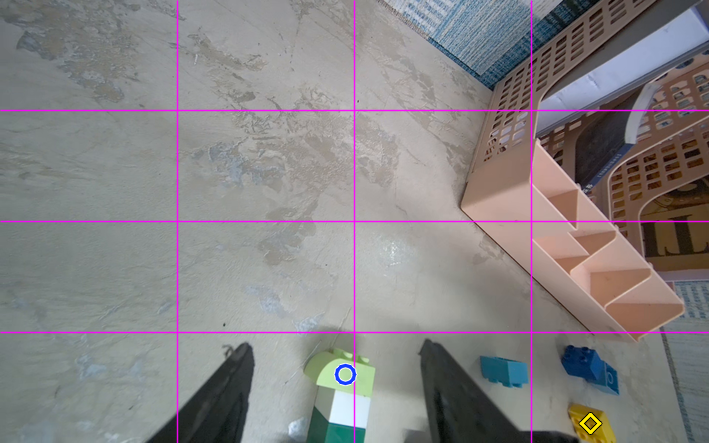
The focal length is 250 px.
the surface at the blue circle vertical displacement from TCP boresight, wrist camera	down by 9.5 centimeters
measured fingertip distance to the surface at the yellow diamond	40.7 centimeters
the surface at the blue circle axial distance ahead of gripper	5.3 centimeters
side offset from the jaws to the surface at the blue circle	right by 0.2 centimeters
